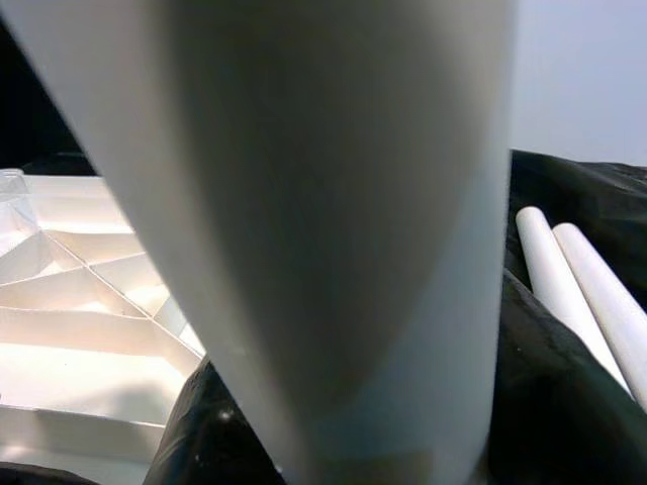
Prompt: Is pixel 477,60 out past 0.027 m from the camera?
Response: yes

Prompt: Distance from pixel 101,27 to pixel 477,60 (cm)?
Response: ~4.3 cm

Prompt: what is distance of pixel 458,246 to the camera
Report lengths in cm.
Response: ~5.6 cm

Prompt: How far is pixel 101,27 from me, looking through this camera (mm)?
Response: ~44 mm

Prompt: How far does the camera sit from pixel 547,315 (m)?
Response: ~0.066 m

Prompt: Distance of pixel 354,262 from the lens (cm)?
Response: ~5.1 cm

